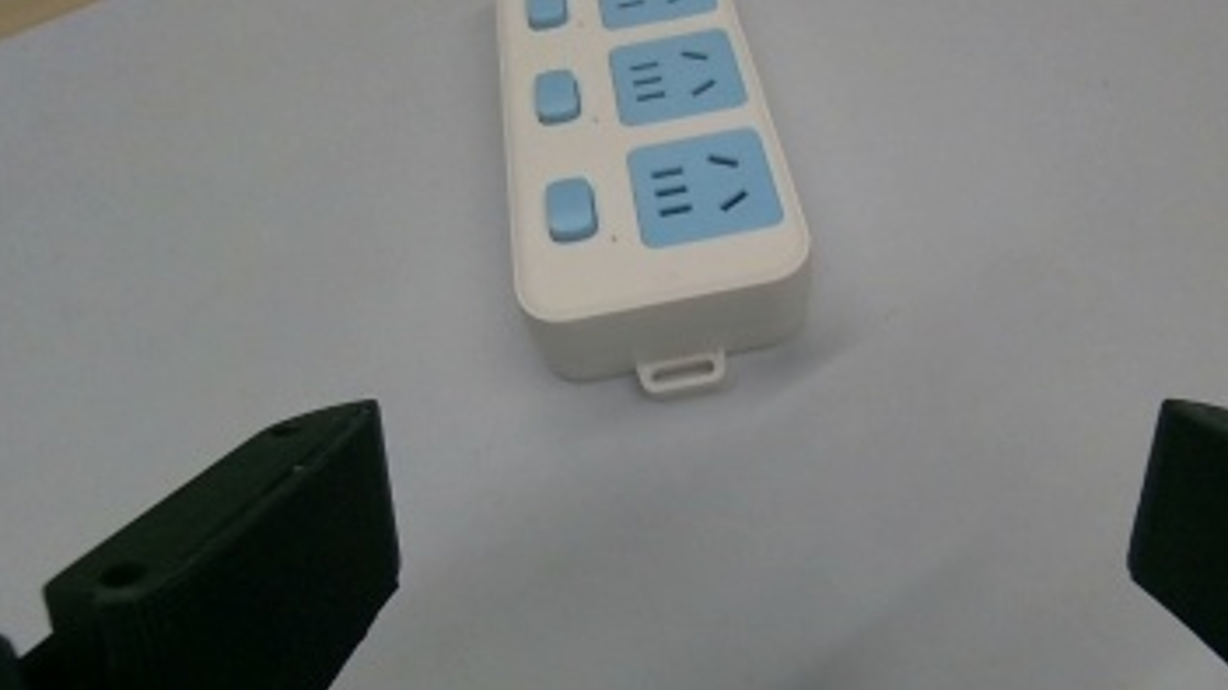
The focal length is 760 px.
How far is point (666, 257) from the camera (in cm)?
17.7
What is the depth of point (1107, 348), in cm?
18.9
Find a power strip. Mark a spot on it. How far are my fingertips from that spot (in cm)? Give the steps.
Where the fingertips would meet: pixel (771, 467), depth ≈ 11.4 cm
Power strip: pixel (659, 215), depth ≈ 18.3 cm
Forward = object depth - fingertip depth = 18.3 - 11.4 = 6.9 cm
Right of the fingertips ≈ -2.1 cm
Down from the fingertips ≈ -5.6 cm
Total distance = sqrt(forward^2 + right^2 + down^2) = sqrt(6.9^2 + (-2.1)^2 + (-5.6)^2) = 9.1 cm
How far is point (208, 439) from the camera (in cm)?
19.8
